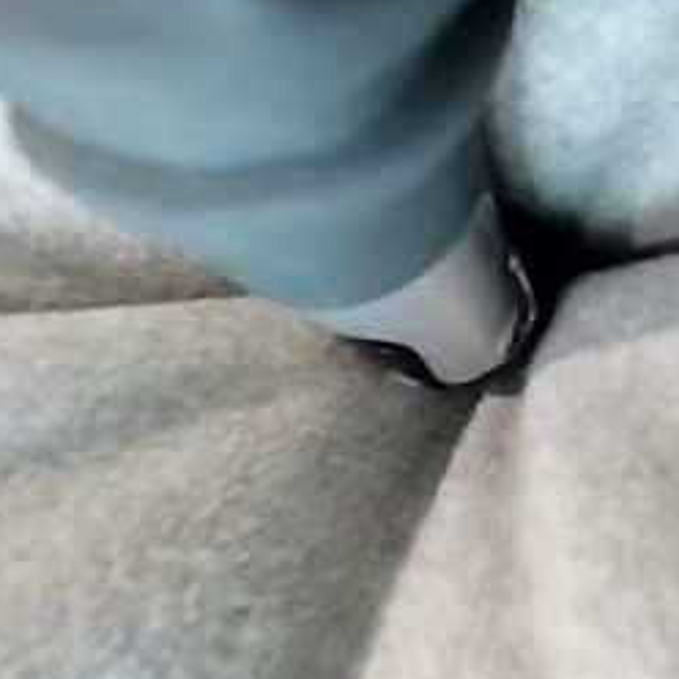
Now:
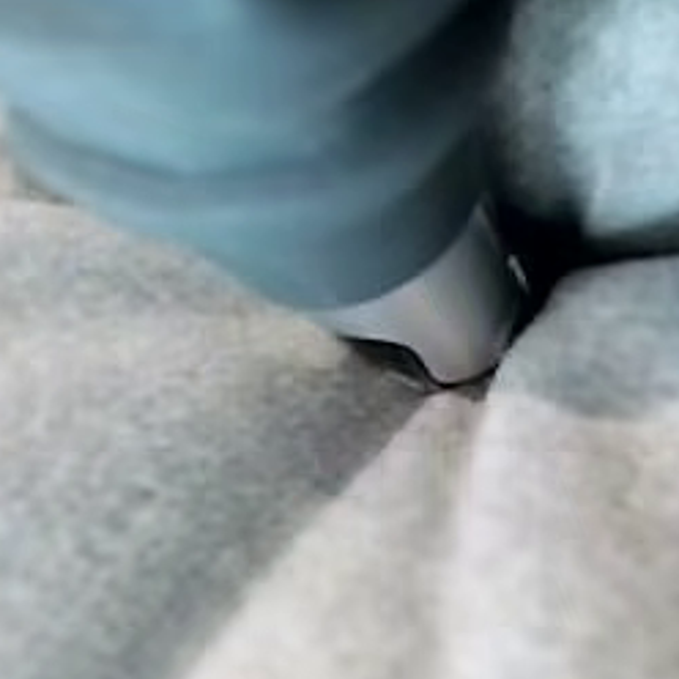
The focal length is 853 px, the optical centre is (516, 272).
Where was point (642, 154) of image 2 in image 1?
moved
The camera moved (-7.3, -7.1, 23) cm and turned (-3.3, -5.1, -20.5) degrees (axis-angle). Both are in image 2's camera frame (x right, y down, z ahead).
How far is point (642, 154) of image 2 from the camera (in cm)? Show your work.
Match in image 1: it moved, so can't triangulate
Depth by eye ~ 7.8 cm
